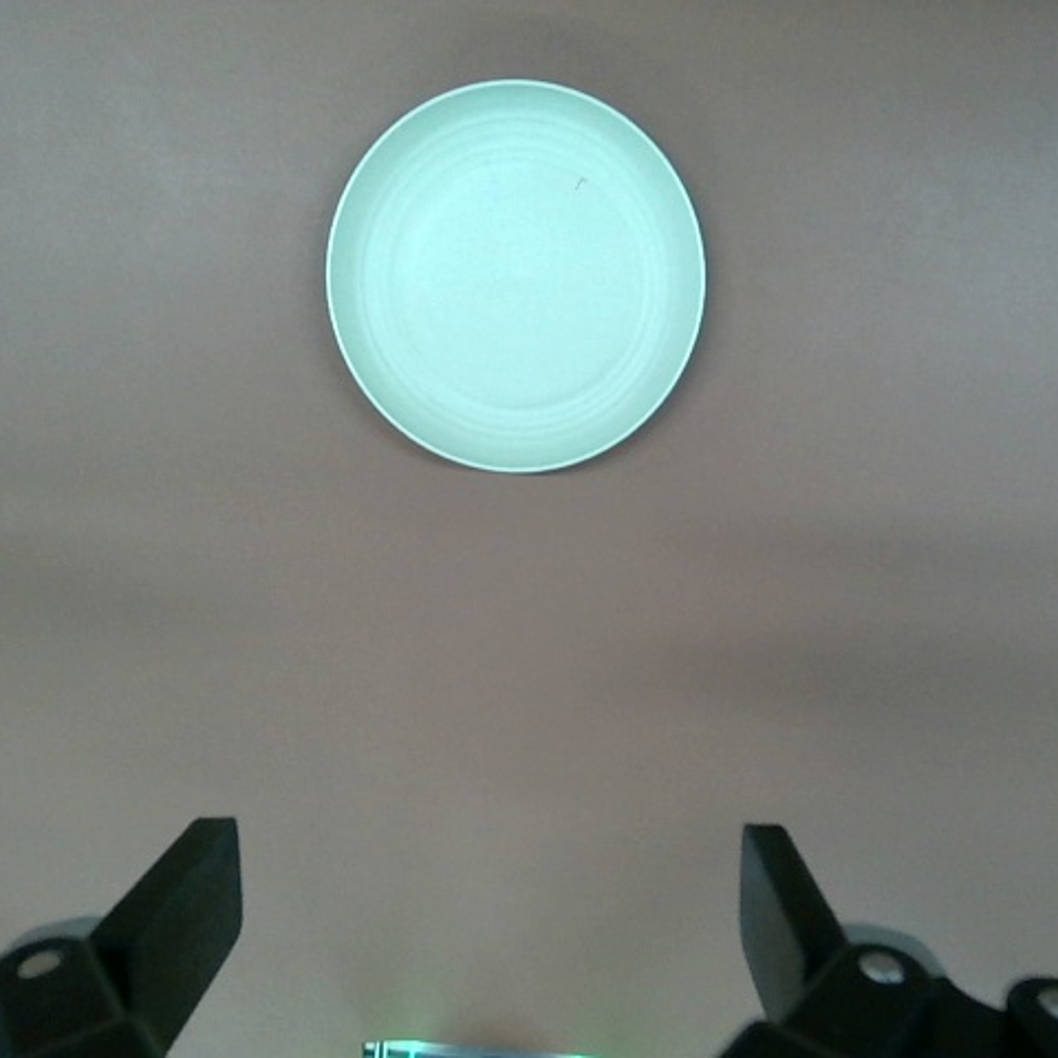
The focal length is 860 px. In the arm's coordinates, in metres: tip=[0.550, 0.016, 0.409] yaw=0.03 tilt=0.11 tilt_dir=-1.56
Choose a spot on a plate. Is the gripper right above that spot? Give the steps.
Plate: at (516, 254)
Where the gripper would land: (532, 487)
Gap right in the picture ≈ -0.008 m
Gap up in the picture ≈ 0.146 m
Picture right, in the arm's axes = (cos(yaw), sin(yaw)) = (cos(0.03), sin(0.03)) = (1.000, 0.030)
Picture up, in the arm's axes = (-sin(yaw), cos(yaw)) = (-0.030, 1.000)
Move = gap right · picture right + gap up · picture up = -0.008 · (1.000, 0.030) + 0.146 · (-0.030, 1.000) = (-0.012, 0.146) m
Goal = tip + move = (0.550, 0.016) + (-0.012, 0.146) = (0.538, 0.162) m
Distance to move = √((-0.012)² + 0.146²) = 0.146 m
Lined up (within 0.02 m)? 0.146 ≥ 0.02, so no
